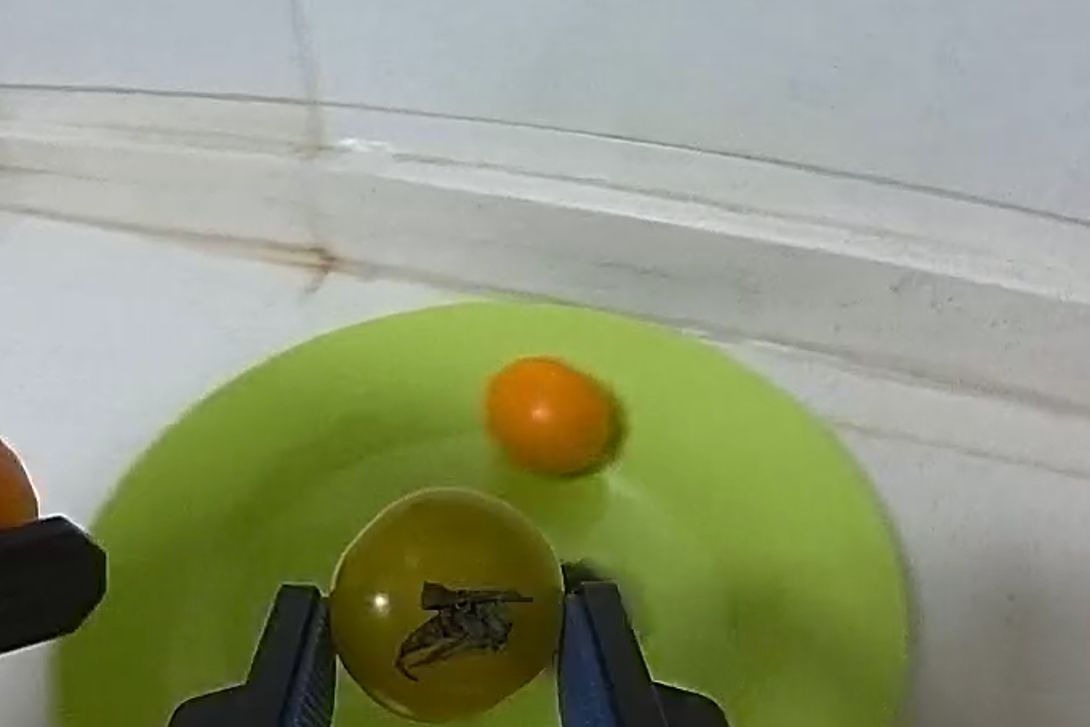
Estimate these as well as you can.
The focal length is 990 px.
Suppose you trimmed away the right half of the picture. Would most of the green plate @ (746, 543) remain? No
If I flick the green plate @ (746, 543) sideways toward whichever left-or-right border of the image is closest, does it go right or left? Right
